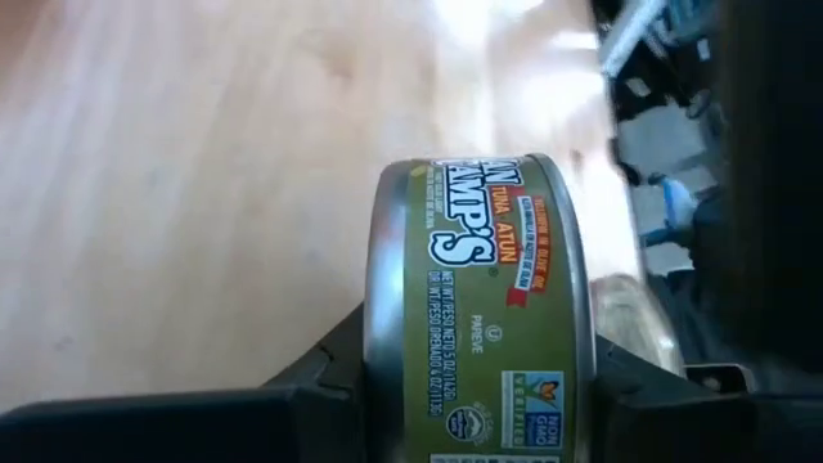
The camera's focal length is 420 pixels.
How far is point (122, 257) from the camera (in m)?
0.102
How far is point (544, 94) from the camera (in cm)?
30.0
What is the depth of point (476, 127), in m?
0.226
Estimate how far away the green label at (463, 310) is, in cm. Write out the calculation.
Physical span ≈ 2.4 cm
Endpoints: (404, 311), (573, 309)
Apparent span = sqrt((573 - 404)^2 + (311 - 309)^2) = 169 px
Depth = focal length * physical span / apparent span = 420 * 2.4 / 169 = 6.0 cm
